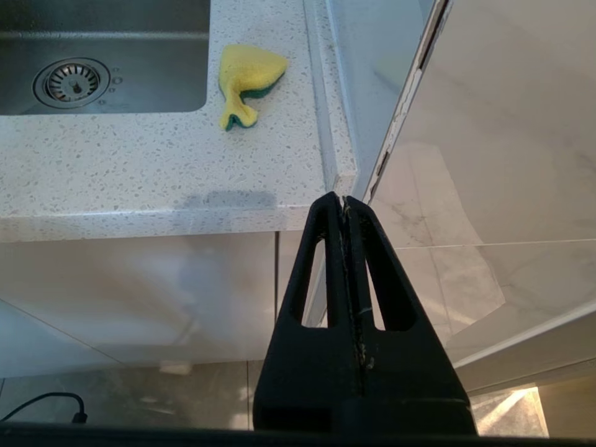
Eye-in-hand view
| the point at [295, 139] depth (from camera) (inches) | 13.3 |
| straight-line distance the point at [78, 179] to the point at [213, 174] (inches) | 4.0 |
| estimated depth of the point at [213, 174] (inches) | 12.4 |
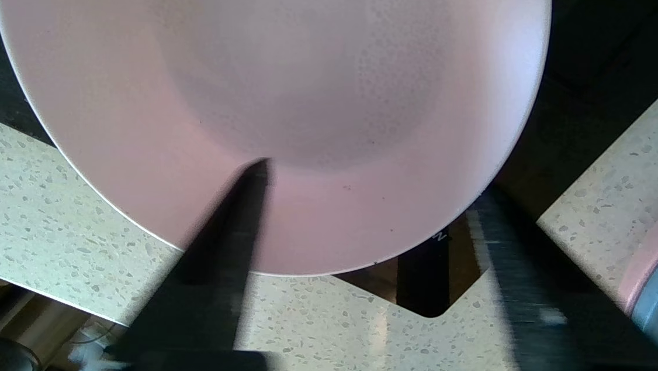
| the point at [563, 101] depth (from camera) (inches) | 5.2 |
| straight-line distance the point at [440, 368] to the point at [563, 101] (inches) | 6.1 |
| estimated depth of the point at [613, 223] (inches) | 6.2 |
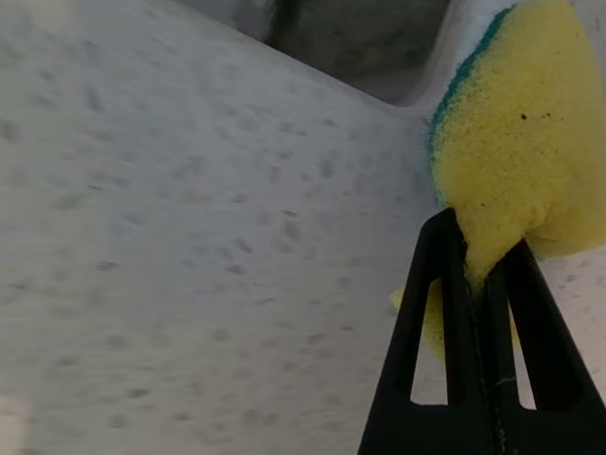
| the point at [344, 119] depth (from camera) (inches) | 5.6 |
| straight-line distance the point at [126, 81] to the point at [296, 418] (inches) | 3.3 |
| estimated depth of the point at [294, 230] (inches) | 5.5 |
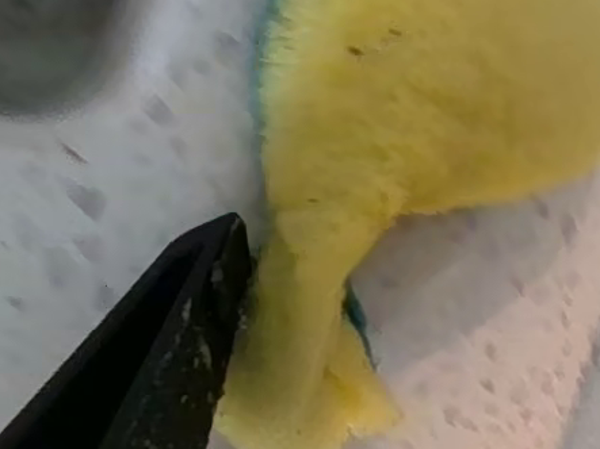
| the point at [304, 168] depth (from camera) (inches) | 4.9 |
| straight-line distance the point at [527, 373] to the point at [107, 168] (inches) | 3.4 |
| estimated depth of the point at [527, 373] (inches) | 6.4 |
